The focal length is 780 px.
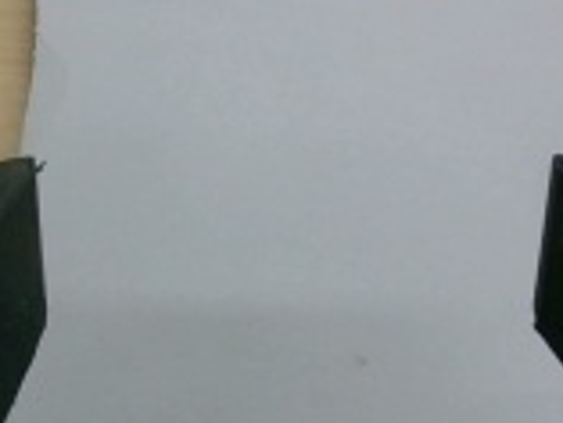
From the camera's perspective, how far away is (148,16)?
31.0 cm

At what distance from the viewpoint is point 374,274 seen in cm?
23.2

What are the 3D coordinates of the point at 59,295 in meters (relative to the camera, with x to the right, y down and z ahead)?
(-0.060, 0.023, 0.208)

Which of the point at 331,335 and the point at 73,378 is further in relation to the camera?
the point at 331,335

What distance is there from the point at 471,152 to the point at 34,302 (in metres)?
0.212

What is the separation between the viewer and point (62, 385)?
0.189 metres

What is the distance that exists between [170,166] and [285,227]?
43mm

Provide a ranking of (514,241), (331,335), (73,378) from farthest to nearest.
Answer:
(514,241) → (331,335) → (73,378)

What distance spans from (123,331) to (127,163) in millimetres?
65

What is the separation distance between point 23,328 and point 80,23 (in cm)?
23.1

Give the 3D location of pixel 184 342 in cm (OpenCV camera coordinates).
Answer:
(-2.5, 3.4, 20.4)

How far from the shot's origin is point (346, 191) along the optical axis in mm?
255

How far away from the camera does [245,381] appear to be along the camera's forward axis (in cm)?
19.9

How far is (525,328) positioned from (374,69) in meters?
0.125

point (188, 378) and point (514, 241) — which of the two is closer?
point (188, 378)

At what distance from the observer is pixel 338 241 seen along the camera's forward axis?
0.239m

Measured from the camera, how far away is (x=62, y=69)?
0.277 m

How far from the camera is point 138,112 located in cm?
26.6

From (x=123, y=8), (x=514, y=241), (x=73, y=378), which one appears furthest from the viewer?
(x=123, y=8)

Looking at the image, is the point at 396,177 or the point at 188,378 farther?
the point at 396,177

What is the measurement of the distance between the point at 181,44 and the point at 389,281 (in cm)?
13.0

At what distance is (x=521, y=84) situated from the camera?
0.318 m

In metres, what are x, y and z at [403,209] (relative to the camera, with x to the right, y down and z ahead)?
(0.039, -0.001, 0.253)
